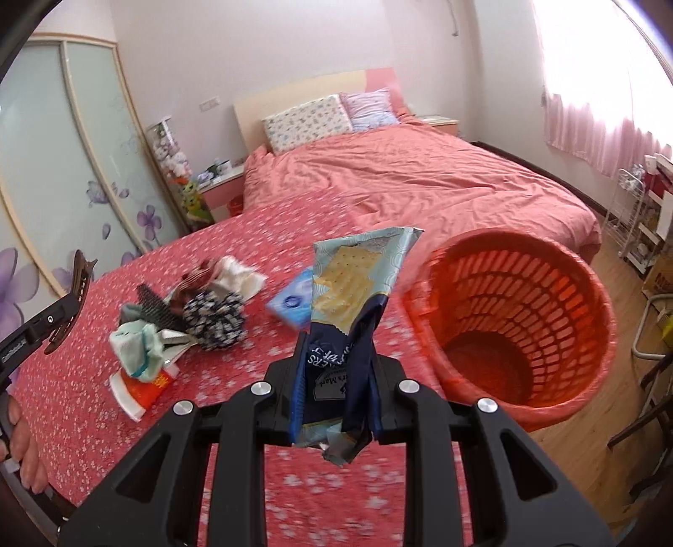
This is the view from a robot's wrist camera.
Can you tell how far the point at (225,195) is from the camera? Answer in meters.
1.80 metres
Find the distance between the point at (485,86) and the camera. Answer in meters.
1.83 metres
Which is closer to the camera if you compare the point at (366,324) and the point at (152,238)?
the point at (366,324)
Find the depth of the point at (231,121). Answer in meters.
1.75 metres
Distance of the point at (318,328) from the lens? Answer in meters.
0.10 metres
What's the distance to the point at (526,199) from the camera position? Answer in meters.
0.73 metres
Between the point at (152,238) and the point at (526,199), what's the distance? Answer in meters.
2.21 metres
What is the Euclidean distance between the point at (231,121) and the point at (225,195)? Answer in meters.
0.67 metres
